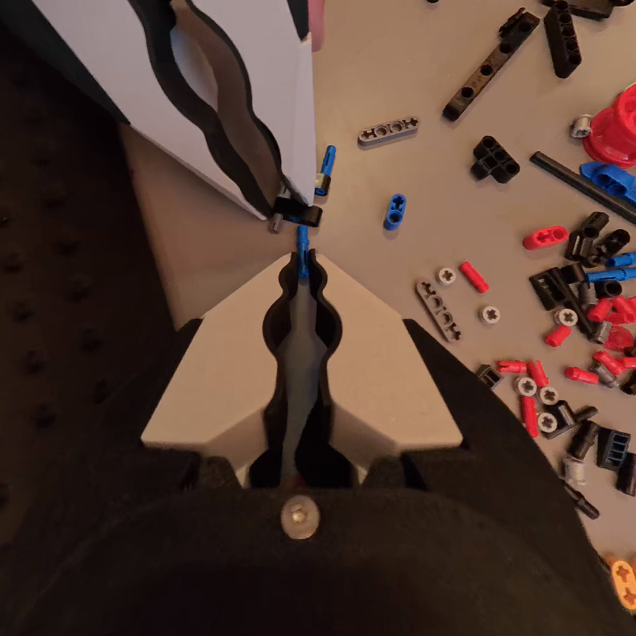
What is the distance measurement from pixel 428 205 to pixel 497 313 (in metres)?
0.058

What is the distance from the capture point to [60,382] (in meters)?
0.127

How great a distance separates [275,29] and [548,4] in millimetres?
177

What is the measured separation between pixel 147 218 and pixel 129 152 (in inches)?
1.50

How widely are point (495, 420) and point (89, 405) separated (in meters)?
0.136

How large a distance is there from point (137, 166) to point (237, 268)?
75 millimetres

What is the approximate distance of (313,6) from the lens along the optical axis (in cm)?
15.3

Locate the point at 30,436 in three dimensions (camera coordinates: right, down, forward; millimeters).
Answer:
(-109, 44, 125)

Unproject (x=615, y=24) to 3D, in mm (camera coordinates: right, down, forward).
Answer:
(155, -154, 166)

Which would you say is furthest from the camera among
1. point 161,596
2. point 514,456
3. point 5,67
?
point 5,67

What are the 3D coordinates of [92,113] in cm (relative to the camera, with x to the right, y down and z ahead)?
(-10.9, -9.9, 14.6)

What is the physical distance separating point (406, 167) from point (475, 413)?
0.127 meters

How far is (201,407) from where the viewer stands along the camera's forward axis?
0.232 feet

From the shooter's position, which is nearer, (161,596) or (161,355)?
(161,596)

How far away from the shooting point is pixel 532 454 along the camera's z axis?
0.067 m

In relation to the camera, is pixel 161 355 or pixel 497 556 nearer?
pixel 497 556

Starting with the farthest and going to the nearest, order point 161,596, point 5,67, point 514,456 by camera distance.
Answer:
1. point 5,67
2. point 514,456
3. point 161,596

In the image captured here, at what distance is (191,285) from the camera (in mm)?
151

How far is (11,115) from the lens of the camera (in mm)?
136

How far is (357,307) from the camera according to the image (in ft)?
0.329

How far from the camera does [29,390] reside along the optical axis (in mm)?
126

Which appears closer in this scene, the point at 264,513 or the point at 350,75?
the point at 264,513

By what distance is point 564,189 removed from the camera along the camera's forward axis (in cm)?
15.7
